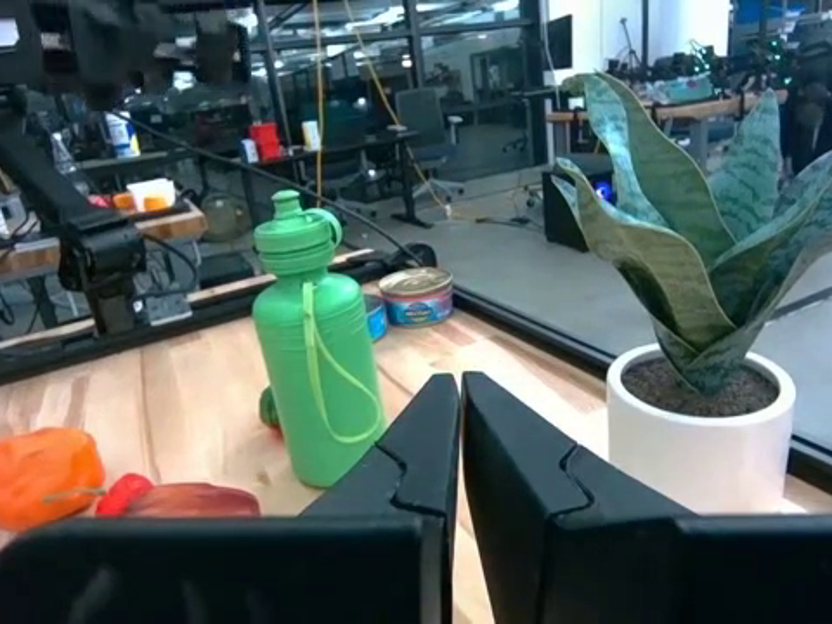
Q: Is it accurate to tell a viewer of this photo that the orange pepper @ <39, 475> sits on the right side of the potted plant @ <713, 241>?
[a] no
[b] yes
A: a
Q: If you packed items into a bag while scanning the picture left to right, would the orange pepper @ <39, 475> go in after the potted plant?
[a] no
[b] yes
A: a
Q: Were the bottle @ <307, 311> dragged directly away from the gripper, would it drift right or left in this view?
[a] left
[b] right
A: a
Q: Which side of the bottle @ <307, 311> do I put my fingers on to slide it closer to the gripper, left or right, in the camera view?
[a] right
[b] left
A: b
